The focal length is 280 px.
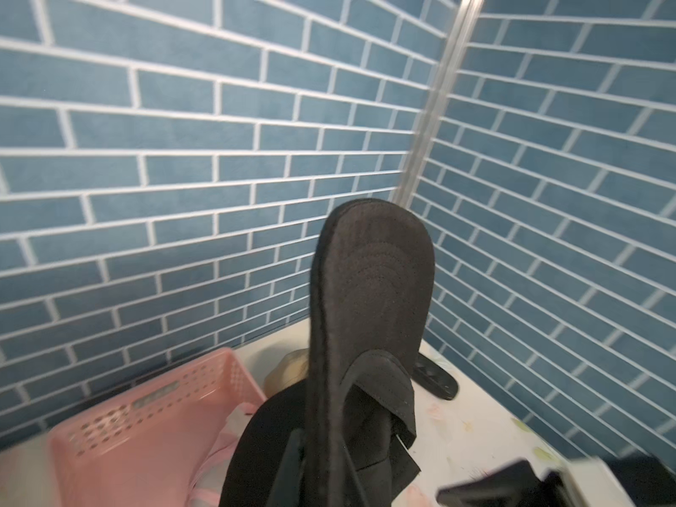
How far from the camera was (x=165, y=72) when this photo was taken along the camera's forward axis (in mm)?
306

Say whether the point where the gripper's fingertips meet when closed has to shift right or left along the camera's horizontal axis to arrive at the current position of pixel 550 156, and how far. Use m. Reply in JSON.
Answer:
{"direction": "right", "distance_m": 0.372}

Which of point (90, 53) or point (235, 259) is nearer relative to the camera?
point (90, 53)

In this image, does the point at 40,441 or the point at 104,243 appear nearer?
the point at 104,243

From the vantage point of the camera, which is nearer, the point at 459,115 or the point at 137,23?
the point at 137,23

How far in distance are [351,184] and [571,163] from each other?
14.70 inches

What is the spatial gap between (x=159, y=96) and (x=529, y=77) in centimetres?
58.1

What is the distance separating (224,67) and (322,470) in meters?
0.404

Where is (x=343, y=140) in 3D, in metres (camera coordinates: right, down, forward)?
(0.007, -0.192, 0.538)

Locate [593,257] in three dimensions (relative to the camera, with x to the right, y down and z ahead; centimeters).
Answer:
(43.1, 0.7, 52.0)

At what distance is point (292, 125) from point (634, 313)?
623 mm

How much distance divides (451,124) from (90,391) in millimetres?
804

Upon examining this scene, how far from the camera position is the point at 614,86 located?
0.471 metres

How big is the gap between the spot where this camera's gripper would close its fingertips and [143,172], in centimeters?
36.5

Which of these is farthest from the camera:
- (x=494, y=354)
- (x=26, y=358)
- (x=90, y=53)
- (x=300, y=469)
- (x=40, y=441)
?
(x=494, y=354)

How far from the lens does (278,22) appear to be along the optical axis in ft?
1.200

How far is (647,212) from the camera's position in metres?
0.470

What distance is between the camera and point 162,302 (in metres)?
0.429

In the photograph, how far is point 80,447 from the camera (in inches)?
13.50

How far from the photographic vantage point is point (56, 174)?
27.7 centimetres

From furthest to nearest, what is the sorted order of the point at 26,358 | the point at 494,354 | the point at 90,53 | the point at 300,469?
the point at 494,354
the point at 26,358
the point at 90,53
the point at 300,469

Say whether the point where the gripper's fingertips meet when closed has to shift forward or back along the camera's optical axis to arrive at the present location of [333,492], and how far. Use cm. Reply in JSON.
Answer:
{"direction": "back", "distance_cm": 3.0}

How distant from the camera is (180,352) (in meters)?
0.504

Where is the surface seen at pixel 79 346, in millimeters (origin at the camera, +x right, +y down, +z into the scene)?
(-369, 122, 368)

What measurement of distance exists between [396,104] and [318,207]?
244 millimetres

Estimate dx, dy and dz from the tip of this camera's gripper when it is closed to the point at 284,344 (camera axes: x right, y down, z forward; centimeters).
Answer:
(-12.1, 14.5, 55.4)

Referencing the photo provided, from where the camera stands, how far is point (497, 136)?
0.581m
